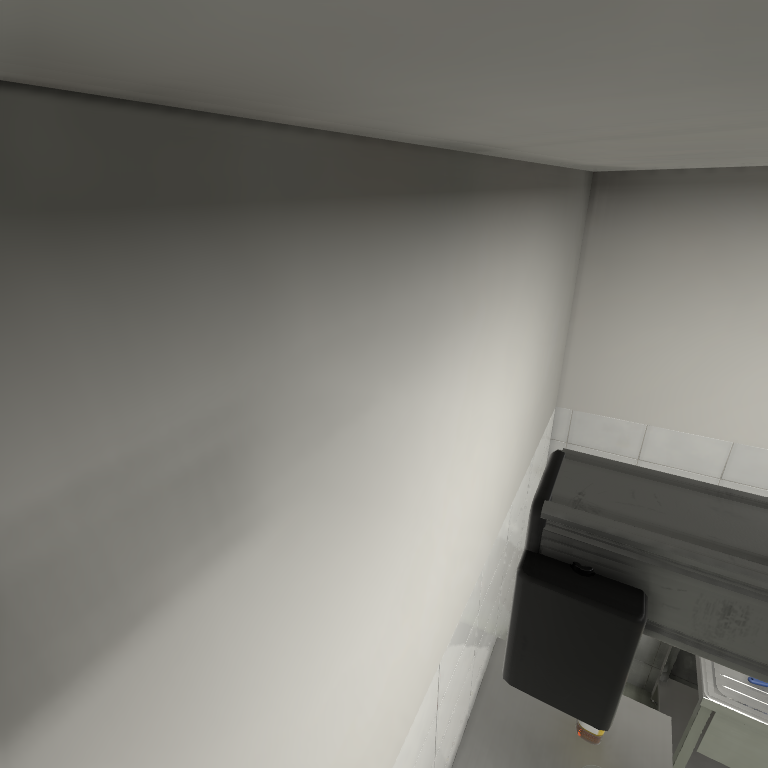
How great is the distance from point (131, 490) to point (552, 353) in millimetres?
1578

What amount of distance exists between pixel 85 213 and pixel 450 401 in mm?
554

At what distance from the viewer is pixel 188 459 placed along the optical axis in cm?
26.6

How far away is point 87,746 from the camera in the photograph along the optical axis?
0.24 metres

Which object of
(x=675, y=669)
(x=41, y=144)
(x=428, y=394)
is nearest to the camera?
(x=41, y=144)

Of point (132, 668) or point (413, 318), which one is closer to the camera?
point (132, 668)

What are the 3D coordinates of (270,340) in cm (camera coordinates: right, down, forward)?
(-8.1, -3.1, 30.8)

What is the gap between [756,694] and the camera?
1.54m

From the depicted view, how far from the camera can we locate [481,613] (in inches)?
52.03

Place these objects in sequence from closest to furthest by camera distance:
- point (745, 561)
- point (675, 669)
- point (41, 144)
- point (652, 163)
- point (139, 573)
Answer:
1. point (745, 561)
2. point (41, 144)
3. point (139, 573)
4. point (652, 163)
5. point (675, 669)

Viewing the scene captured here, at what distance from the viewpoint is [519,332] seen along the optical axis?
1033mm

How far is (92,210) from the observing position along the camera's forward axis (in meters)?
0.19

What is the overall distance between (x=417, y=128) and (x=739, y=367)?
187.3cm

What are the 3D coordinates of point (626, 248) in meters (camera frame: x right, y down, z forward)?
(0.939, -0.525, 1.680)

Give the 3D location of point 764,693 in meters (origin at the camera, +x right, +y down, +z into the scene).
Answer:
(1.354, 1.102, 1.544)

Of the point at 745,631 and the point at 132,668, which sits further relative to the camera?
the point at 132,668

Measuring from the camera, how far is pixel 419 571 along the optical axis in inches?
27.87

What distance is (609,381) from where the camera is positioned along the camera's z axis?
74.50 inches

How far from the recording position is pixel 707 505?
14.8 centimetres

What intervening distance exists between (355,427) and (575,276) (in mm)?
1637

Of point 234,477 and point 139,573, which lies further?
point 234,477

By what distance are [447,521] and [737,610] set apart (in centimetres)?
69.4

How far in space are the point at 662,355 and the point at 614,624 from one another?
194.0cm
